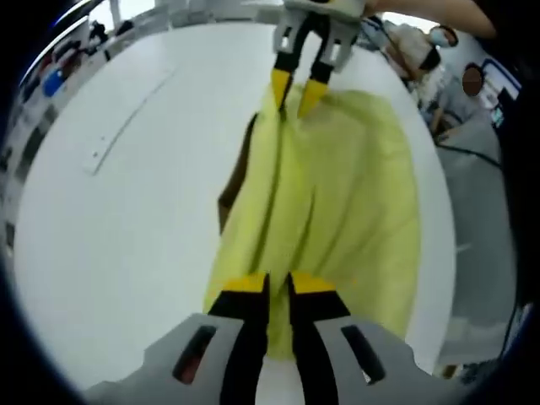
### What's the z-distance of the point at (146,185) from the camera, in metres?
~0.16m

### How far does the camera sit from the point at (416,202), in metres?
~0.16m

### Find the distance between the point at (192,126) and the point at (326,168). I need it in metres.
~0.17m

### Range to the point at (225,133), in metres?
~0.20m

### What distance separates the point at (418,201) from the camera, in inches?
~6in

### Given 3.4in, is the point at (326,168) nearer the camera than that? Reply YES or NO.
NO

